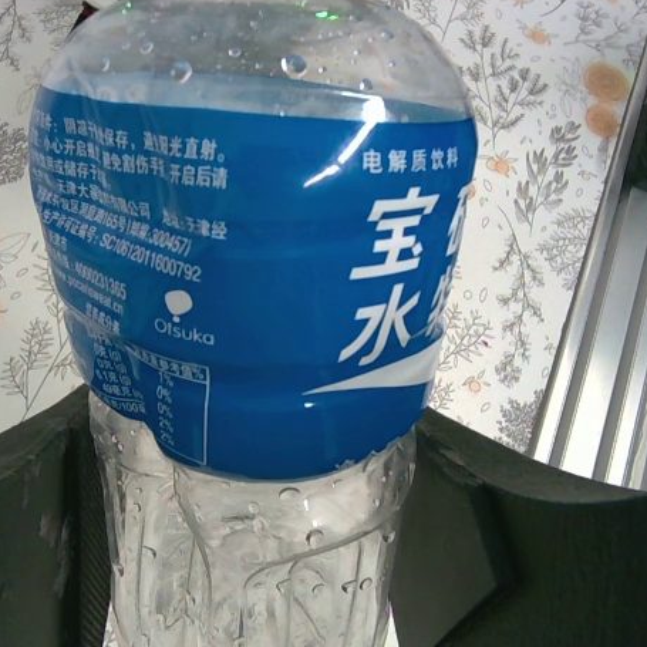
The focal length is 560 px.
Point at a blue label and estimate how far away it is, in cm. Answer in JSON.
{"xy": [248, 249], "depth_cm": 6.1}
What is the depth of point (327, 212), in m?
0.061
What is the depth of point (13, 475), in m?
0.077
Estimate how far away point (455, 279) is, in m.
0.379
